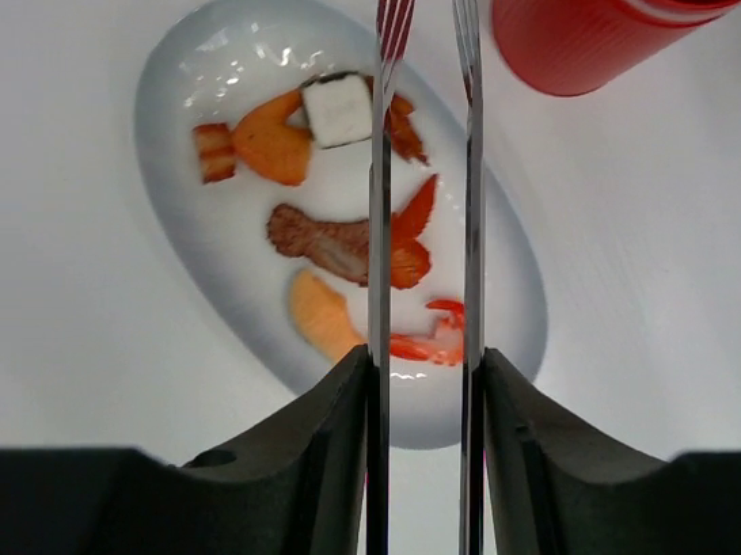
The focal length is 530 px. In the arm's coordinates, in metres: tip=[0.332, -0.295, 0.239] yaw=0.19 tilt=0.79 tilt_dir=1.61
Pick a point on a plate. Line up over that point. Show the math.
Plate: at (249, 46)
Spot straight below the gripper: (387, 297)
Gap right in the image ≈ -0.085 m
Gap up in the image ≈ 0.155 m
Image right, in the arm's axes = (cos(yaw), sin(yaw)) = (cos(0.19), sin(0.19)) = (0.982, 0.189)
Image up, in the arm's axes = (-sin(yaw), cos(yaw)) = (-0.189, 0.982)
Move = gap right × image right + gap up × image up = -0.085 × (0.982, 0.189) + 0.155 × (-0.189, 0.982) = (-0.113, 0.136) m
New position = tip + move = (0.332, -0.295) + (-0.113, 0.136) = (0.219, -0.159) m
Length of the move = √((-0.113)² + 0.136²) = 0.177 m
Lined up already (within 0.02 m)? 0.177 ≥ 0.02, so no
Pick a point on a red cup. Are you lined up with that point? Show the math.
Red cup: at (574, 23)
Spot straight below the gripper: (387, 297)
Gap right in the image ≈ 0.090 m
Gap up in the image ≈ 0.146 m
Image right, in the arm's axes = (cos(yaw), sin(yaw)) = (cos(0.19), sin(0.19)) = (0.982, 0.189)
Image up, in the arm's axes = (-sin(yaw), cos(yaw)) = (-0.189, 0.982)
Move = gap right × image right + gap up × image up = 0.090 × (0.982, 0.189) + 0.146 × (-0.189, 0.982) = (0.061, 0.160) m
New position = tip + move = (0.332, -0.295) + (0.061, 0.160) = (0.393, -0.135) m
Length of the move = √(0.061² + 0.160²) = 0.171 m
Lined up (within 0.02 m)? 0.171 ≥ 0.02, so no
